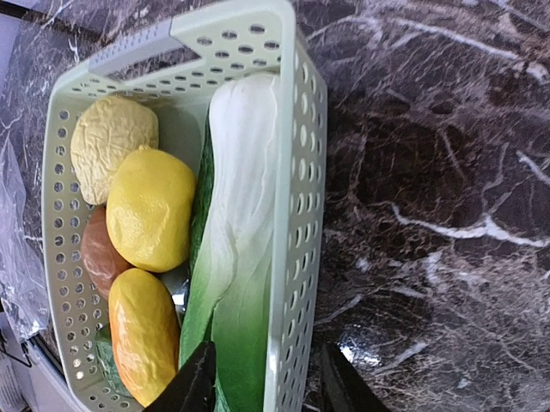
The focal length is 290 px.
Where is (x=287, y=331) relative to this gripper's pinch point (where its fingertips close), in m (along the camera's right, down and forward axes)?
(0.008, -0.001, 0.018)

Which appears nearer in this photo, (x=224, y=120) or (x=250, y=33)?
(x=250, y=33)

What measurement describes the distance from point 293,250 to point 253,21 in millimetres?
97

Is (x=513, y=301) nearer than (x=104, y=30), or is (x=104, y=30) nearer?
(x=513, y=301)

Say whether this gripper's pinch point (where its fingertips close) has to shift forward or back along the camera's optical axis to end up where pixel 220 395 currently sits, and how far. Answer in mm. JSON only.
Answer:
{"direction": "forward", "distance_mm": 23}

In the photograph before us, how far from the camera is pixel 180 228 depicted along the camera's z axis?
0.170 meters

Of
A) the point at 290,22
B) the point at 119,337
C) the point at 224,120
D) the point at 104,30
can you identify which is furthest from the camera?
the point at 104,30

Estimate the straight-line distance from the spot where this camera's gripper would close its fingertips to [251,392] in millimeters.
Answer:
45

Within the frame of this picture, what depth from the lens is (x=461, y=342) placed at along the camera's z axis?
0.461ft

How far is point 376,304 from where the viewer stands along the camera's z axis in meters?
0.165

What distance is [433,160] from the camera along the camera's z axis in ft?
0.483

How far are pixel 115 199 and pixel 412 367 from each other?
0.216m

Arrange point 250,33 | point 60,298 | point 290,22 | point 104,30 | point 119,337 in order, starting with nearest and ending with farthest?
point 290,22, point 250,33, point 119,337, point 60,298, point 104,30

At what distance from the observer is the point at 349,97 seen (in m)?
0.167

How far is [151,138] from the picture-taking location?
199 mm

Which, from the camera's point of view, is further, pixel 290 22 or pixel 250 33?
pixel 250 33

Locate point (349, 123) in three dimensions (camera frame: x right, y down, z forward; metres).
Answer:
(0.049, -0.050, 0.168)

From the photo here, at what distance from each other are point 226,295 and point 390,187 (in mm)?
108

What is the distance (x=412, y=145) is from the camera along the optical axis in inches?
5.99

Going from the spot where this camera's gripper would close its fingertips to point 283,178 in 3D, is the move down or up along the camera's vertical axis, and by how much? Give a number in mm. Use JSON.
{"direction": "up", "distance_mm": 62}

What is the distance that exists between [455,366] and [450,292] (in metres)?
0.053

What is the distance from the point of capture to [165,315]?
0.175 m

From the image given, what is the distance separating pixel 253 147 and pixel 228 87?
0.037 m

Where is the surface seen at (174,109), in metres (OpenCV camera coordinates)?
(-0.075, -0.079, 0.223)

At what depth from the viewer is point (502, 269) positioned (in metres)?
0.130

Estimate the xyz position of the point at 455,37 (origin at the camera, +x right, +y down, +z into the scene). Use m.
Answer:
(0.115, -0.103, 0.133)
